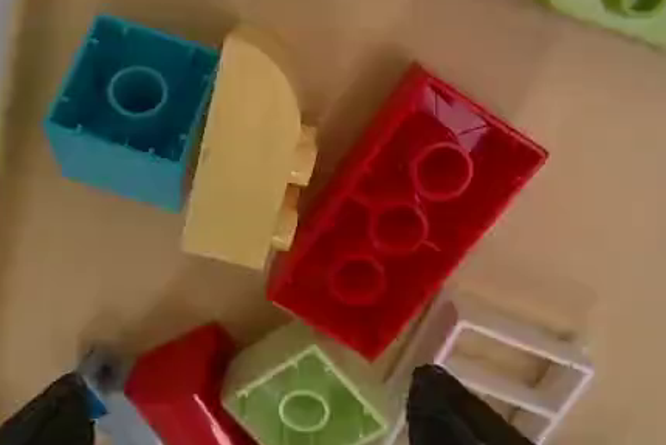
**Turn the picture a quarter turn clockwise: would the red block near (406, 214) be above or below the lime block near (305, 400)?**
below

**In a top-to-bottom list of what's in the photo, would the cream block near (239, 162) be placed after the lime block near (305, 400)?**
no

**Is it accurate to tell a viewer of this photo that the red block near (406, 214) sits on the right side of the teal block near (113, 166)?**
yes

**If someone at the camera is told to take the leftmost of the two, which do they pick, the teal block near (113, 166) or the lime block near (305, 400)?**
the teal block

